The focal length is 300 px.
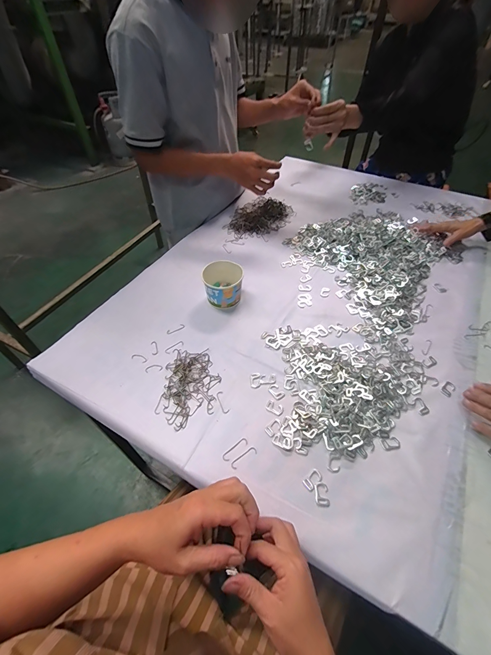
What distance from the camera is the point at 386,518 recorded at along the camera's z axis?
417 millimetres

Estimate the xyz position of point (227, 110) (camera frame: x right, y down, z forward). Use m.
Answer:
(-0.051, -0.602, 0.819)

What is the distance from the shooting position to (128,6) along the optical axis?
597 millimetres

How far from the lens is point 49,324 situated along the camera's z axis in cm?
132.2

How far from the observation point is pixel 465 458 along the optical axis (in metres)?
0.47

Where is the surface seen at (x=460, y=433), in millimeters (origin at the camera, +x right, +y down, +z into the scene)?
(363, 178, 498)

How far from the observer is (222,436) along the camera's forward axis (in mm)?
497

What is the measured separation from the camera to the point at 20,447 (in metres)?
1.24

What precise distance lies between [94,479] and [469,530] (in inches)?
48.86

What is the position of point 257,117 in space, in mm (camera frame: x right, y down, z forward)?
(37, -635, 893)

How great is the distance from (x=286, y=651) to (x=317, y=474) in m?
0.21

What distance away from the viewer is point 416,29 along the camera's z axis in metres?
0.95

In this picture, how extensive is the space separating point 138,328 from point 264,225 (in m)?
0.50

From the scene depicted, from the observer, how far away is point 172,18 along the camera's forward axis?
0.63m

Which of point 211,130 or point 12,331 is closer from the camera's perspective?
point 211,130

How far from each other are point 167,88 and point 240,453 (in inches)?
31.08

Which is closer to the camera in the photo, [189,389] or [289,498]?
[289,498]

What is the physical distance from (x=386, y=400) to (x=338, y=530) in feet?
0.73

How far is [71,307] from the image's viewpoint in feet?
4.54

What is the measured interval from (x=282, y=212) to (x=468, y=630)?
948mm

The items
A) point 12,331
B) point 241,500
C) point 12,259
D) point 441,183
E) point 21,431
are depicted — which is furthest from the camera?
point 12,259

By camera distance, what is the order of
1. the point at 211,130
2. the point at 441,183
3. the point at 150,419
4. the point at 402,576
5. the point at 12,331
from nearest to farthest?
1. the point at 402,576
2. the point at 150,419
3. the point at 211,130
4. the point at 441,183
5. the point at 12,331

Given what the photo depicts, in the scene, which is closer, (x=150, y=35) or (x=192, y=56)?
(x=150, y=35)
